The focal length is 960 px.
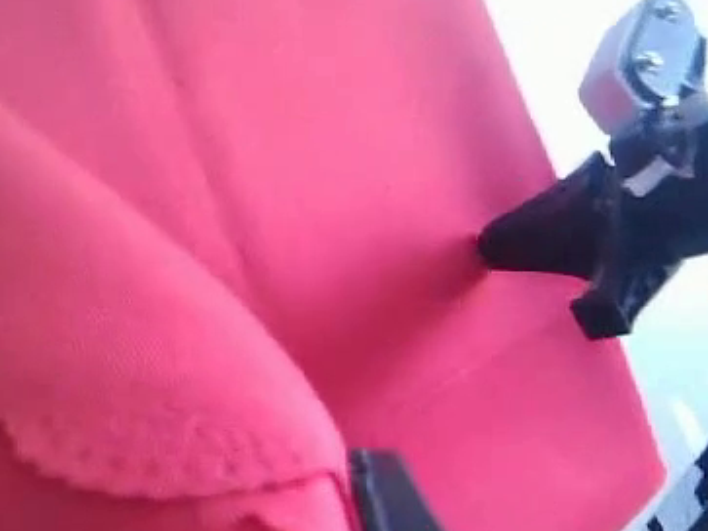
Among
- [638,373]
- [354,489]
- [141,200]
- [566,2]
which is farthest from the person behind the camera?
[566,2]

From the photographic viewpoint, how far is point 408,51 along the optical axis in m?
0.49

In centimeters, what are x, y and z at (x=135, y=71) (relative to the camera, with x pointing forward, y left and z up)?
(37.8, 8.6, 7.7)

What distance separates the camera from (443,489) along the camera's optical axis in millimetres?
436

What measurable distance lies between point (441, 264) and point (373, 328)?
59 millimetres

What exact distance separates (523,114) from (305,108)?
0.509ft

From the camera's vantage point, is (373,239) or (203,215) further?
(373,239)

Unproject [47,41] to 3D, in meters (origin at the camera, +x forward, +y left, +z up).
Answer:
(0.357, 0.114, 0.083)

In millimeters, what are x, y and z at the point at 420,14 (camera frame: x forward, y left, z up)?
(507, -35, 132)

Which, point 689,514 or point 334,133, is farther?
point 689,514

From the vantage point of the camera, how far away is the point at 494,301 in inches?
19.22

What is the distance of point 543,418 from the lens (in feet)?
1.62

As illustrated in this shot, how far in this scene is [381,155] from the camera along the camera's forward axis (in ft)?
1.51

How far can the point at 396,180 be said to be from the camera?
0.46 meters

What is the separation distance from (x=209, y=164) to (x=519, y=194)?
0.641 ft

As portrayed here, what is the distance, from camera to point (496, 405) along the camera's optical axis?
1.554 feet

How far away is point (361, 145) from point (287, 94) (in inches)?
1.79

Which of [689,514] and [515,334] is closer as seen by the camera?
[515,334]

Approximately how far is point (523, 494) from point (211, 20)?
266 millimetres

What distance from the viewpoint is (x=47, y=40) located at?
1.173ft

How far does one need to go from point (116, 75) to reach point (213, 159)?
51 mm

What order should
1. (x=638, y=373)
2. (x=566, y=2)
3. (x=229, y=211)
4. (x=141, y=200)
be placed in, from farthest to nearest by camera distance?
(x=566, y=2) > (x=638, y=373) > (x=229, y=211) > (x=141, y=200)

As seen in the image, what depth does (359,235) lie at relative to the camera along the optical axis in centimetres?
43.7
